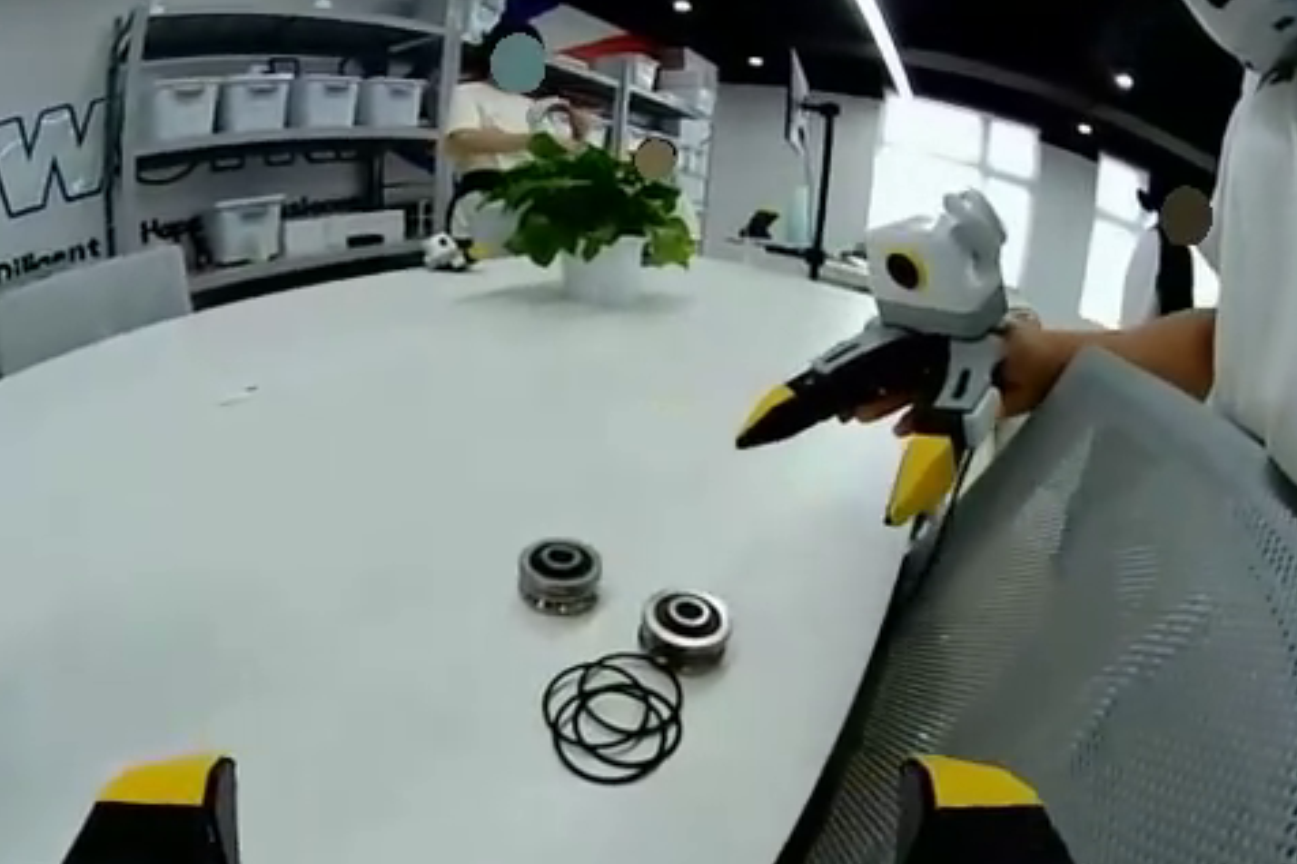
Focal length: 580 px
Q: Is the wheel under 2 centimeters wide? Return JSON.
A: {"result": false}
Q: From the potted plant at <598, 194>, in which camera directions and by how much does the wheel at <559, 573> lie? Left/right, up/down, forward/back please. Use cm. Count left and up and forward as positive. Return JSON.
A: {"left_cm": 1.9, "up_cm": -54.7, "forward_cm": -57.4}
